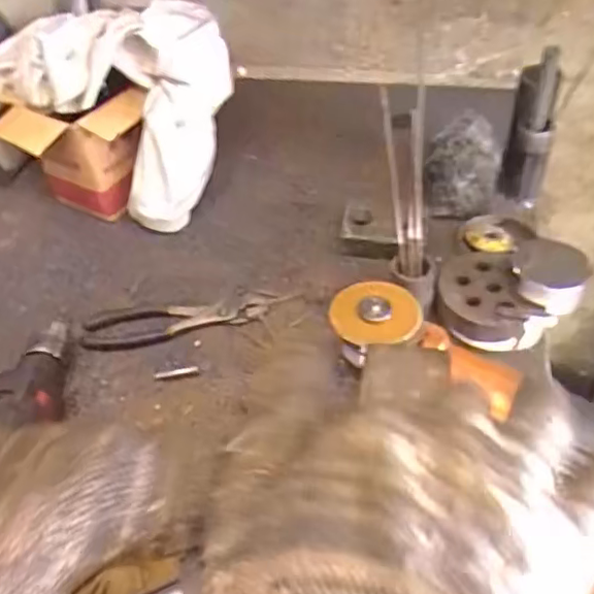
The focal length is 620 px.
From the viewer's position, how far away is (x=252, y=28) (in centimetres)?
97.6

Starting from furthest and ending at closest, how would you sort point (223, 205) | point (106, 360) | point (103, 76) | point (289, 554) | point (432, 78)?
point (432, 78), point (223, 205), point (103, 76), point (106, 360), point (289, 554)

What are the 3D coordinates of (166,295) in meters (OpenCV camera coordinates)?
(-0.146, -0.002, 0.688)

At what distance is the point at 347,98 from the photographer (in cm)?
89.0

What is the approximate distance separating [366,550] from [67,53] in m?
0.644

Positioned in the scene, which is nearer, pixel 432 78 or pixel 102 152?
pixel 102 152

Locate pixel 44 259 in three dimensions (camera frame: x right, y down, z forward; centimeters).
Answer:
(-29.5, -4.4, 71.9)

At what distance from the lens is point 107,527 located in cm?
19.9

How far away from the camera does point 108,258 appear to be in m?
0.724

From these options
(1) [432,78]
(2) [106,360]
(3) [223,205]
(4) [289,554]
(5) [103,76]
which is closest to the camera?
(4) [289,554]

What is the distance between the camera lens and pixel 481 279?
612 mm

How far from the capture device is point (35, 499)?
0.647 feet

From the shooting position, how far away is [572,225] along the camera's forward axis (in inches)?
42.17

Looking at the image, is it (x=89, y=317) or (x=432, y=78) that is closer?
(x=89, y=317)

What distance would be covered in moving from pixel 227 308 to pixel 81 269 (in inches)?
7.38

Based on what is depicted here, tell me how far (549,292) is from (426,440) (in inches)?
16.19

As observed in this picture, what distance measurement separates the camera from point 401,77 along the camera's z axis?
0.996 m

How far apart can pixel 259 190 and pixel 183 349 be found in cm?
27.0

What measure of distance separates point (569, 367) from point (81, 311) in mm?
996

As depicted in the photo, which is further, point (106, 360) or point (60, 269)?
point (60, 269)

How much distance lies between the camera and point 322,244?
0.727 m

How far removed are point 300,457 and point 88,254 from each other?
0.591m

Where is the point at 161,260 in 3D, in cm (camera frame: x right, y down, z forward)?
(-15.9, -4.3, 72.2)
